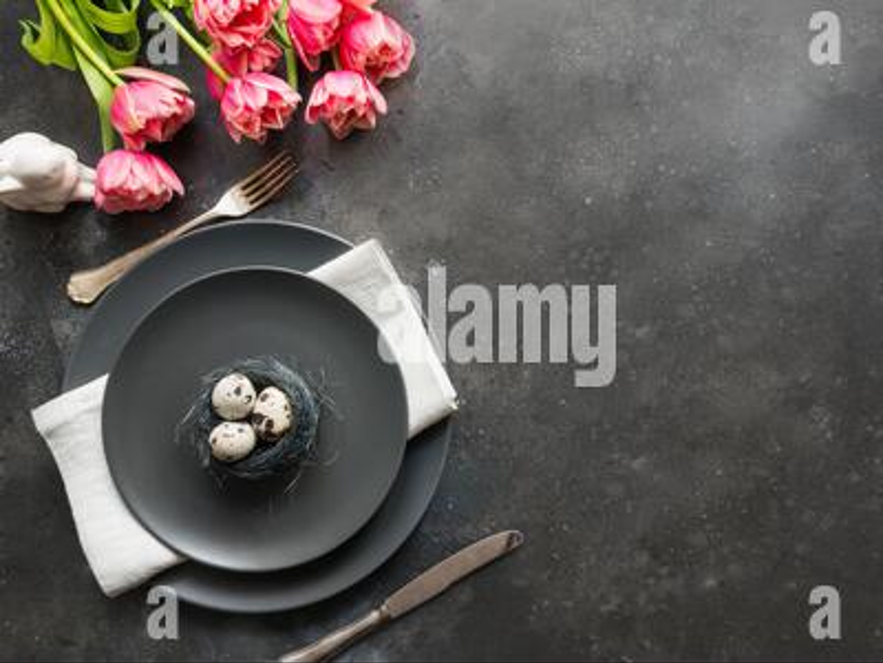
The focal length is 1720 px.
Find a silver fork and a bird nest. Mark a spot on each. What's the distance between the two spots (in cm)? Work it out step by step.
Silver fork: at (221, 211), depth: about 122.2 cm
Bird nest: at (263, 454), depth: about 113.2 cm
Gap across the image: about 17.3 cm
Depth gap = 122.2 - 113.2 = 9.0 cm
Total distance = sqrt(gap across the image^2 + depth gap^2) = sqrt(17.3^2 + 9.0^2) = 19.5 cm
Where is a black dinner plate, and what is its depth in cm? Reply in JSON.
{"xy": [413, 462], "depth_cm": 118.5}
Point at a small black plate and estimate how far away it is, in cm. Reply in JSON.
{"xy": [246, 502], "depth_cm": 117.1}
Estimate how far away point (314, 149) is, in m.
1.242
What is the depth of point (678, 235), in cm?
124.6
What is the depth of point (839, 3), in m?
1.258
